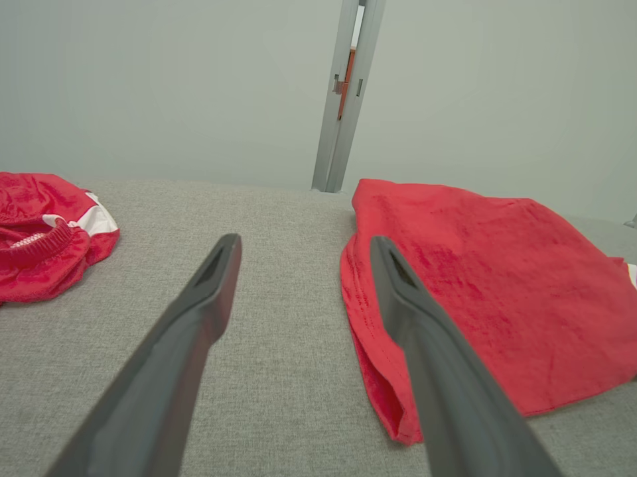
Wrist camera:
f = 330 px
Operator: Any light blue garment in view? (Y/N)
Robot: N
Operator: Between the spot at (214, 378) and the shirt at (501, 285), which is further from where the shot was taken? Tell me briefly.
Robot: The shirt at (501, 285), by depth.
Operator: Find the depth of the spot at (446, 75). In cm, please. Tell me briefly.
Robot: Approximately 70.7 centimetres.
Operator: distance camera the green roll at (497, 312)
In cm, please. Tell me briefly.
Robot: I don't see a green roll.
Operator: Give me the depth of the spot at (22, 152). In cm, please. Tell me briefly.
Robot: Close to 63.7 centimetres.
